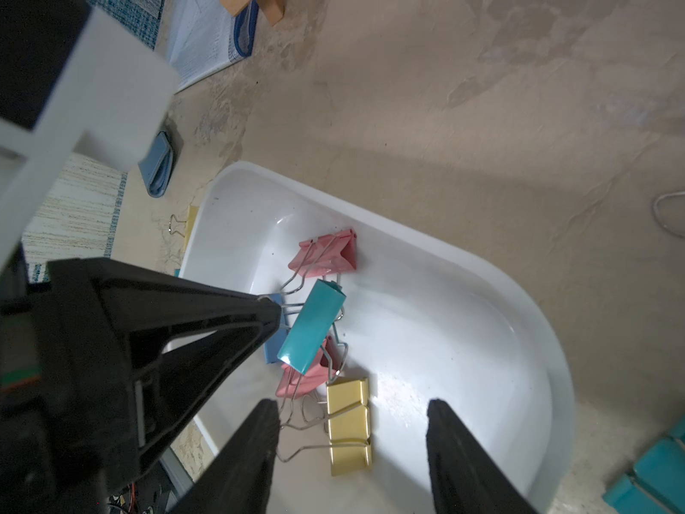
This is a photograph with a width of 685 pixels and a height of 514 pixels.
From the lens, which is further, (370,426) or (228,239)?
(228,239)

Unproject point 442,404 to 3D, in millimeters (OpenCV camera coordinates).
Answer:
(32, 43, 91)

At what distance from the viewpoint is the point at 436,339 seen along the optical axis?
0.568 ft

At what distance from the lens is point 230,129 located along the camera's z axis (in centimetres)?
33.8

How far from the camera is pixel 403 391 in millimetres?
182

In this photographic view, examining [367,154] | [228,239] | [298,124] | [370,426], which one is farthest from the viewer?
[298,124]

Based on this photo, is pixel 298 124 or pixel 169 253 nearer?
pixel 298 124

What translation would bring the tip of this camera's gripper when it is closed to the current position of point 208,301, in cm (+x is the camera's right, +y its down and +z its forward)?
(-5.9, -3.2, 2.7)

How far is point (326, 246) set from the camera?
0.215m

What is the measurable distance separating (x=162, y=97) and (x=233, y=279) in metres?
0.193

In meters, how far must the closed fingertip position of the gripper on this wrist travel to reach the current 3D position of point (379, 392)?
0.105

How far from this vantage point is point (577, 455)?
0.130m

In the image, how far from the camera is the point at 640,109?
0.128m

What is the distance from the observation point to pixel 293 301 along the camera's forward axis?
24.5 centimetres

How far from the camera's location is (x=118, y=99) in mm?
76

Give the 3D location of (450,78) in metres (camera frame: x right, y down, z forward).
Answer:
(0.070, -0.108, 0.184)

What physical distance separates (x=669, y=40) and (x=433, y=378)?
0.189 metres

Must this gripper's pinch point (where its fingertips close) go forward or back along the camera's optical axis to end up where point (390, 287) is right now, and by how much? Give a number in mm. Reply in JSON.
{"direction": "forward", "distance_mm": 99}

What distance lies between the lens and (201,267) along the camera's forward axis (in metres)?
0.238

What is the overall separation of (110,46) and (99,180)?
0.628 meters

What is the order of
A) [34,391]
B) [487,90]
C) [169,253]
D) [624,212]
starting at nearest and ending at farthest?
1. [34,391]
2. [624,212]
3. [487,90]
4. [169,253]

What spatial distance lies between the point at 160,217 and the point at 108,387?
1.364 feet

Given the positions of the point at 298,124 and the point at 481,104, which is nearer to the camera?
the point at 481,104

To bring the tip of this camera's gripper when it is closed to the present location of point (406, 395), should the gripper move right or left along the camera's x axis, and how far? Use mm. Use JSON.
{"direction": "right", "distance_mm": 37}

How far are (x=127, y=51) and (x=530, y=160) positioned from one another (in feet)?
0.572

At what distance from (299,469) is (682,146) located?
0.249 meters

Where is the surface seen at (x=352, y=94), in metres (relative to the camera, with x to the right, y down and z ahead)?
(0.009, -0.123, 0.232)
